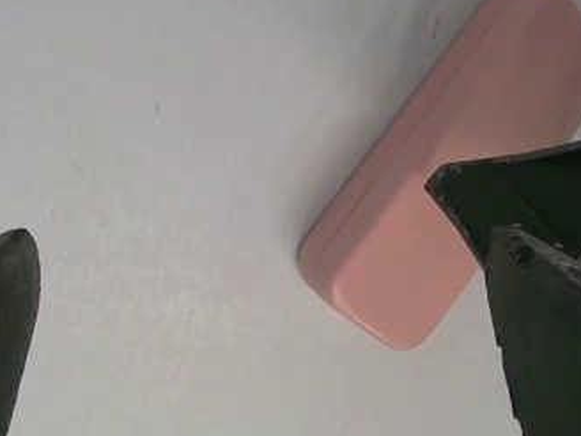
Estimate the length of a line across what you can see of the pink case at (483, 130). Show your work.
Physical size: about 16.0 cm
Edges: (346, 314), (576, 7)
Apparent size = sqrt((576 - 346)^2 + (314 - 7)^2) = 384 px
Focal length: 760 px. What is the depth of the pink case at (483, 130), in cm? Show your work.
Depth = focal length * physical size / apparent size = 760 * 16.0 / 384 = 31.7 cm
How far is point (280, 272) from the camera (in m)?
0.325
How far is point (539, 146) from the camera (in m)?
0.333
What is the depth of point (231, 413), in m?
0.335
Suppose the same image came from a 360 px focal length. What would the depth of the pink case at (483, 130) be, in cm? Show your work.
Depth = focal length * physical size / apparent size = 360 * 16.0 / 384 = 15.0 cm
